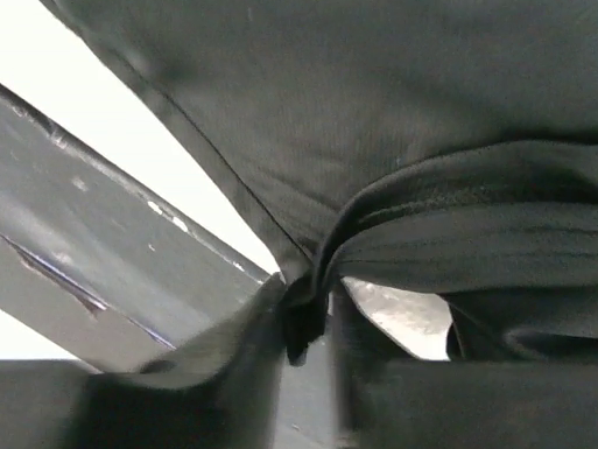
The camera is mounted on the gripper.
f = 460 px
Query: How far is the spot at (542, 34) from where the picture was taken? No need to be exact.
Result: 0.10 m.
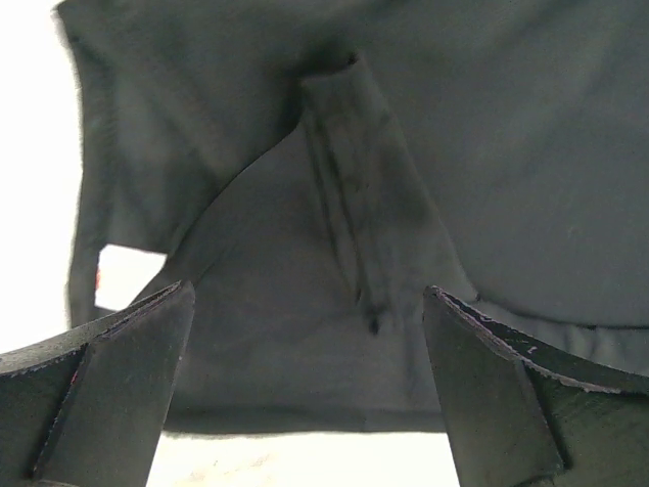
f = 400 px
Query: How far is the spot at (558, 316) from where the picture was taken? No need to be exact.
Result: 0.28 m.
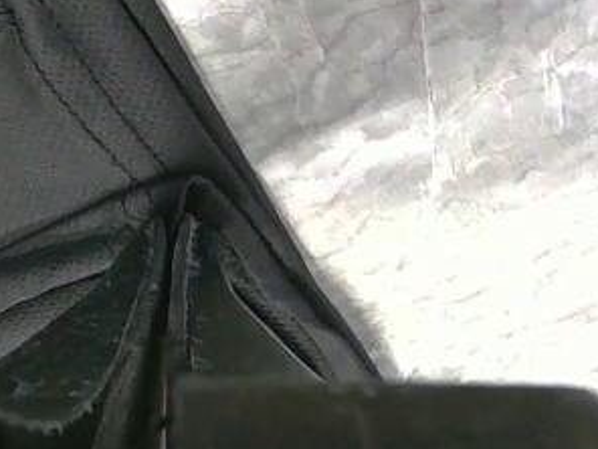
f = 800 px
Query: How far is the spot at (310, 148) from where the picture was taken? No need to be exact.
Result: 0.15 m.
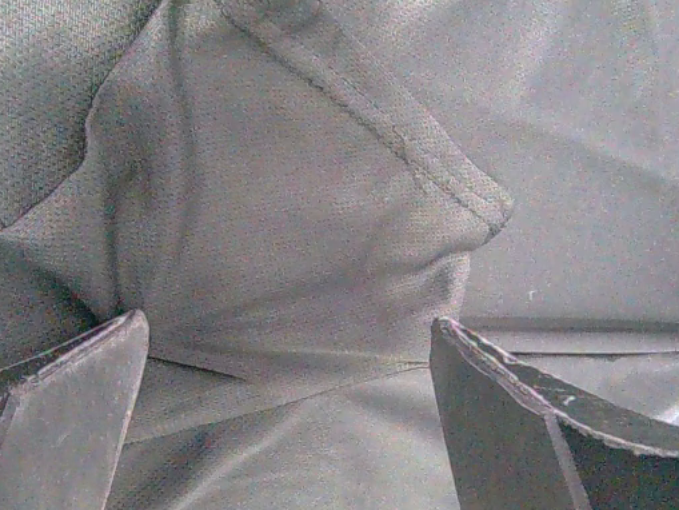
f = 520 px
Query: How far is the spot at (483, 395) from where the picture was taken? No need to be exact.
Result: 0.11 m.
